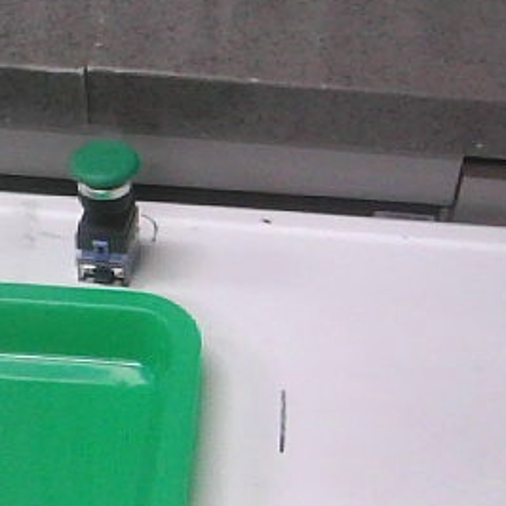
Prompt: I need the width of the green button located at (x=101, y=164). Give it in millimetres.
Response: 37 mm

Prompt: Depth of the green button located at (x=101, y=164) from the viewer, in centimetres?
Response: 49.3 cm

